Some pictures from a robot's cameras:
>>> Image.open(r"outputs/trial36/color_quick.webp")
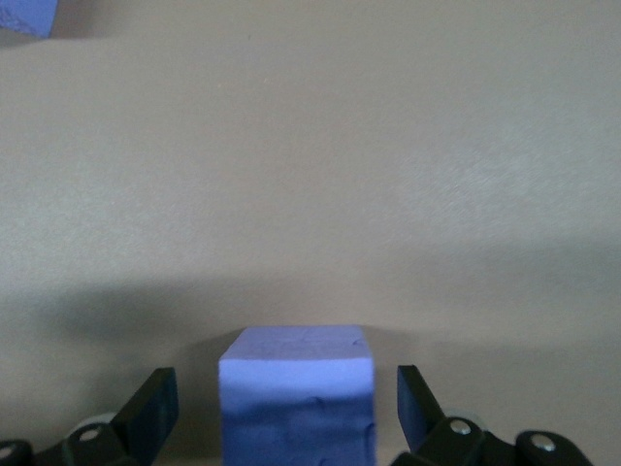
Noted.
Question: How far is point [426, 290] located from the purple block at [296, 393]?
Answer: 9.3 centimetres.

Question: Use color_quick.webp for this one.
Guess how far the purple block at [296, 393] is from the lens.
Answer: 14.0 centimetres.

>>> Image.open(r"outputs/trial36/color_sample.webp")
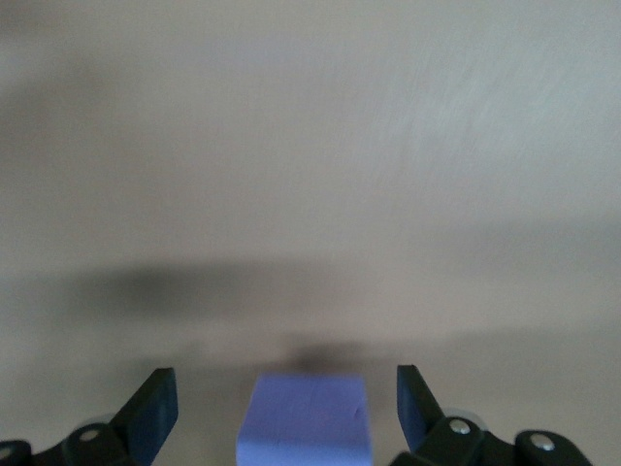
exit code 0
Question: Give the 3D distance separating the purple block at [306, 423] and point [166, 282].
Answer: 11.2 centimetres.

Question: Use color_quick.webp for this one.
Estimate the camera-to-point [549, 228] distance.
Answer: 19.6 centimetres.

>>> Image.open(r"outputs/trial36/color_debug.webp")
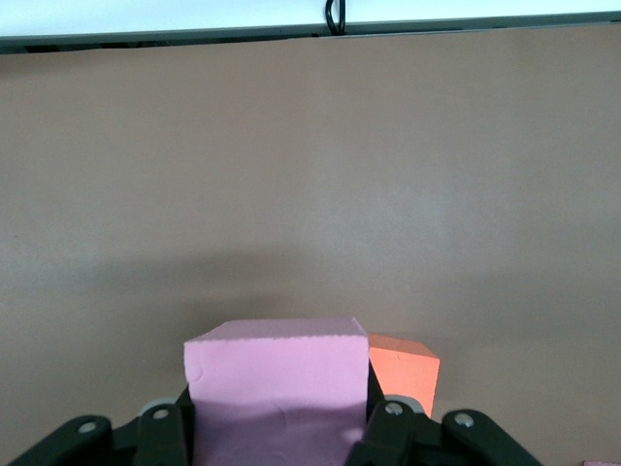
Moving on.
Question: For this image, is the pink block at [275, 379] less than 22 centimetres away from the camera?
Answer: Yes.

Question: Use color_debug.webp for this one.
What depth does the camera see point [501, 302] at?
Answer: 38.3 centimetres.

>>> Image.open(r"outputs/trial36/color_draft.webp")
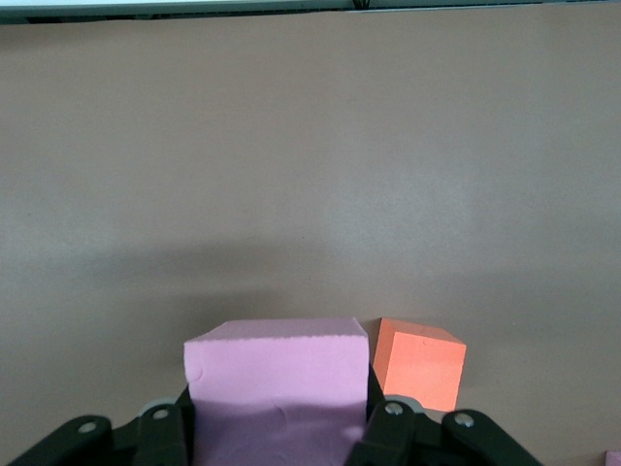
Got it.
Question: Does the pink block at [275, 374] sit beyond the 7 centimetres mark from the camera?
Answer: Yes.

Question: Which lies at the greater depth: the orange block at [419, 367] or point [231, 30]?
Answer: Point [231, 30].

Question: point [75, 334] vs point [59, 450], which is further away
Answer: Point [75, 334].

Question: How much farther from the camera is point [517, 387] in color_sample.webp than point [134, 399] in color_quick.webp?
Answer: 8.5 centimetres.

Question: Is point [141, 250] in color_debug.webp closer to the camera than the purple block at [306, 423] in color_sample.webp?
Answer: No.

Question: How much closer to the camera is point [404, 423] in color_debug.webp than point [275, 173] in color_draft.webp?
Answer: 26.5 centimetres.

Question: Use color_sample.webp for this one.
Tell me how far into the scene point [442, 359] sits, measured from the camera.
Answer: 20.8 centimetres.

